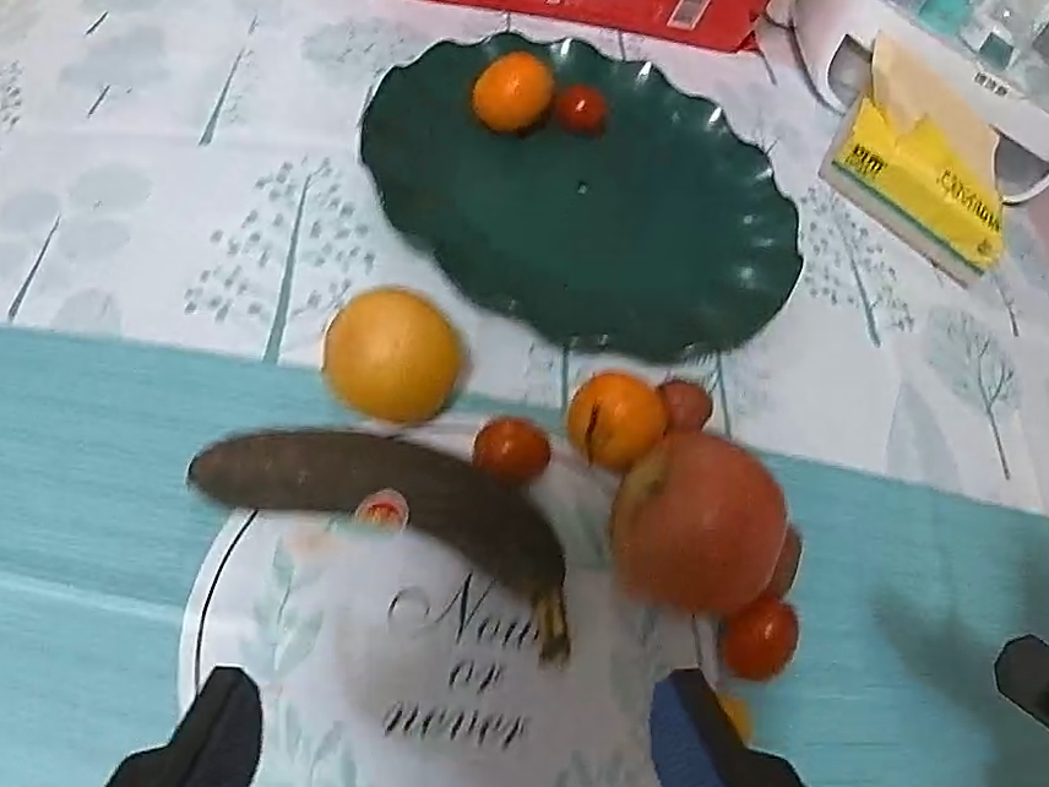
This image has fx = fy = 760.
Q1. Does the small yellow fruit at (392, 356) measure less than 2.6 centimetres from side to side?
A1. no

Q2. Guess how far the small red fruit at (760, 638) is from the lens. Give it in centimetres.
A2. about 26.5 centimetres

